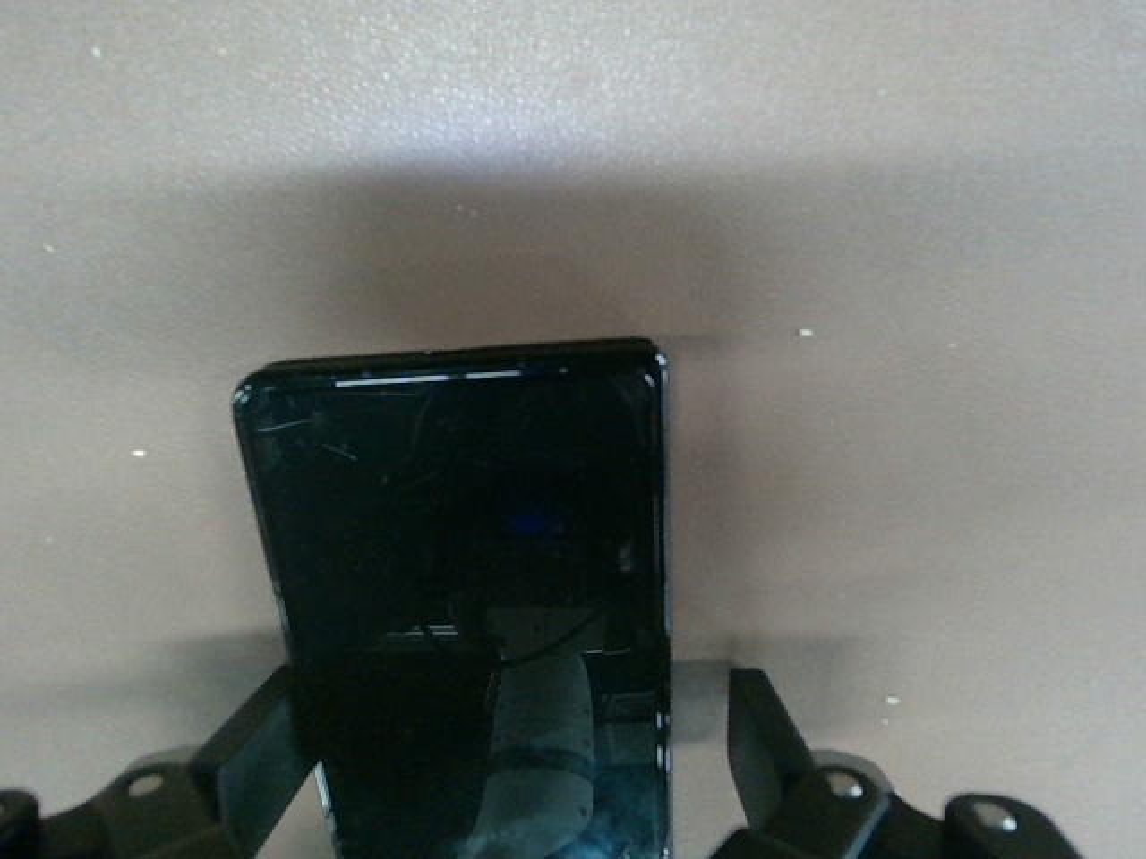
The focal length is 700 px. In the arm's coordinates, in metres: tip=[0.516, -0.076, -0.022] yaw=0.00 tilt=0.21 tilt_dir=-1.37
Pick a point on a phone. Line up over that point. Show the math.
Phone: pixel (470, 593)
Where the gripper would land: (531, 684)
Gap right in the picture ≈ -0.009 m
Gap up in the picture ≈ 0.043 m
Picture right, in the arm's axes = (cos(yaw), sin(yaw)) = (cos(0.00), sin(0.00)) = (1.000, 0.000)
Picture up, in the arm's axes = (-sin(yaw), cos(yaw)) = (0.000, 1.000)
Move = gap right × picture right + gap up × picture up = -0.009 × (1.000, 0.000) + 0.043 × (0.000, 1.000) = (-0.009, 0.043) m
Goal = tip + move = (0.516, -0.076) + (-0.009, 0.043) = (0.507, -0.033) m
Distance to move = √((-0.009)² + 0.043²) = 0.044 m
Lined up before moving (within 0.02 m)? 0.044 ≥ 0.02, so no
